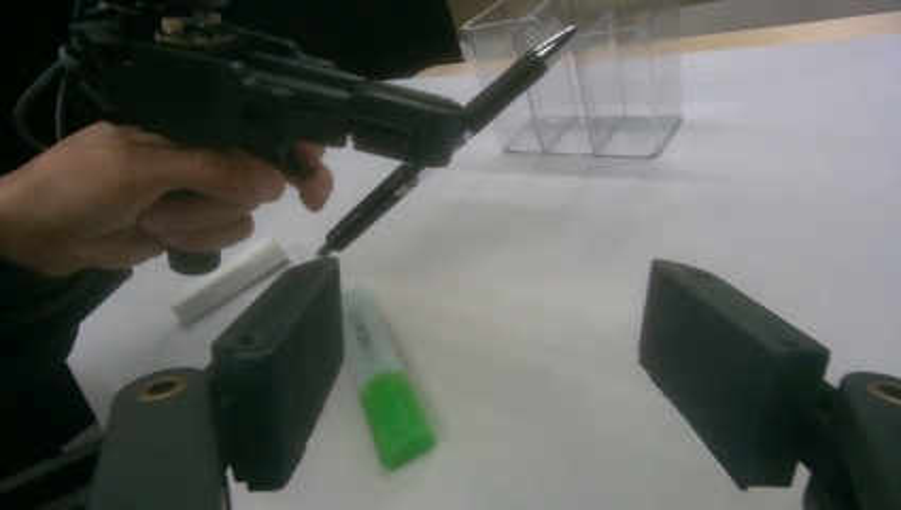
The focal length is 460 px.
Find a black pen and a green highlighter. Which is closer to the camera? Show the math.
Black pen: at (536, 60), depth ≈ 17.6 cm
Green highlighter: at (398, 423), depth ≈ 19.7 cm
Compare the depths: 17.6 < 19.7
Closer to the camera: black pen
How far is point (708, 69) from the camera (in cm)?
37.4
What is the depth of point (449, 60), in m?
1.543
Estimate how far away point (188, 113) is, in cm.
15.4
